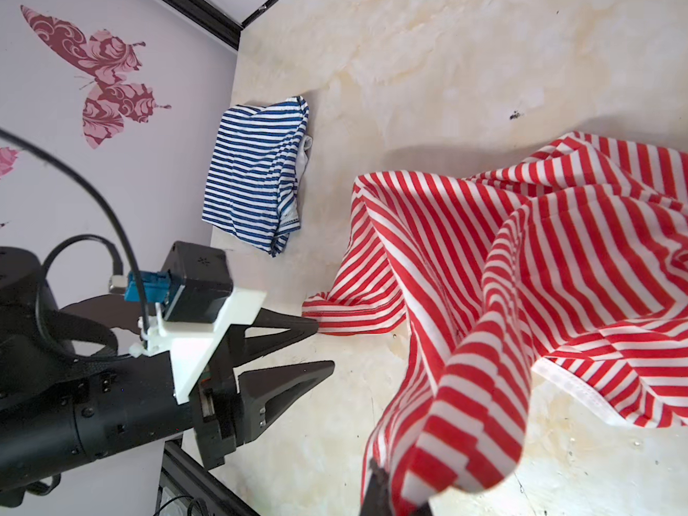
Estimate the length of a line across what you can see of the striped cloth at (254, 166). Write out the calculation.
Real span: about 18.5 cm
Endpoints: (249, 243), (259, 107)
Span in the image = sqrt((259 - 249)^2 + (243 - 107)^2) = 136 px
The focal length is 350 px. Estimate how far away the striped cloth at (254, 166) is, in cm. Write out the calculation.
Depth = focal length * real span / span in the image = 350 * 18.5 / 136 = 47.6 cm
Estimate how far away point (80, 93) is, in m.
0.531
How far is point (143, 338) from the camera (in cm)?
18.6
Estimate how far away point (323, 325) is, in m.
0.341
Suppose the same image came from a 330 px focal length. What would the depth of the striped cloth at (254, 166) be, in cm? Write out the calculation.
Depth = focal length * real span / span in the image = 330 * 18.5 / 136 = 44.9 cm
